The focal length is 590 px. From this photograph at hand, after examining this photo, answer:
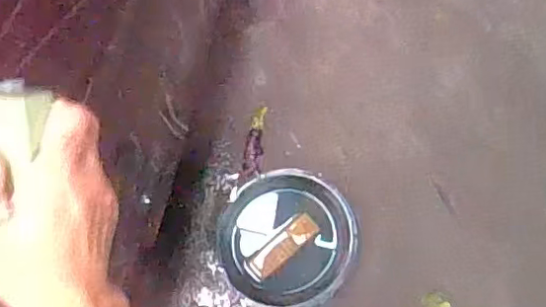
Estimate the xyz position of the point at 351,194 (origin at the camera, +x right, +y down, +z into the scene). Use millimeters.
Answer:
(177, 94, 1331)

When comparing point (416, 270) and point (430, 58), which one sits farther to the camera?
point (430, 58)

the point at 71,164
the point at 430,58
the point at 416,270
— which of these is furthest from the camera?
the point at 430,58

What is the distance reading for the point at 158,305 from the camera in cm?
125.5

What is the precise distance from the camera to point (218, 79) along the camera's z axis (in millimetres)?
1356

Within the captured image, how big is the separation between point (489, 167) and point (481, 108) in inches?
5.78

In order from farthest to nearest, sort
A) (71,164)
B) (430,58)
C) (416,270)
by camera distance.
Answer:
(430,58)
(416,270)
(71,164)

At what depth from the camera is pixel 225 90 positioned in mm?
1361

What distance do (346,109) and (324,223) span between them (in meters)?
0.292

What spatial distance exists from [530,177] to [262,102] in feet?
2.140

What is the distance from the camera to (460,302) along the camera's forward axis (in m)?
1.274

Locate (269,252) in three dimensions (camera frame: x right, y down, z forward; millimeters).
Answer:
(-8, 207, 1229)

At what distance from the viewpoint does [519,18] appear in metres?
1.348

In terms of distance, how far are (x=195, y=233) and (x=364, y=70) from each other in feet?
1.747

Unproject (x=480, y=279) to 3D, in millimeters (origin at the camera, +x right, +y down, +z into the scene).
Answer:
(446, 272, 1259)

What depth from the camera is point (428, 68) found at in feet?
4.766

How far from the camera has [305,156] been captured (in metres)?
1.357

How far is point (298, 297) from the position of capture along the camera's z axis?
1.094 m

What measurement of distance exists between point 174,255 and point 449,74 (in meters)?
0.788

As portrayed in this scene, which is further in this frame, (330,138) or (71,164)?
(330,138)

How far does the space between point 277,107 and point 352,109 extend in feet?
0.569

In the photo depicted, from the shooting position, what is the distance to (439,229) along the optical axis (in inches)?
51.00
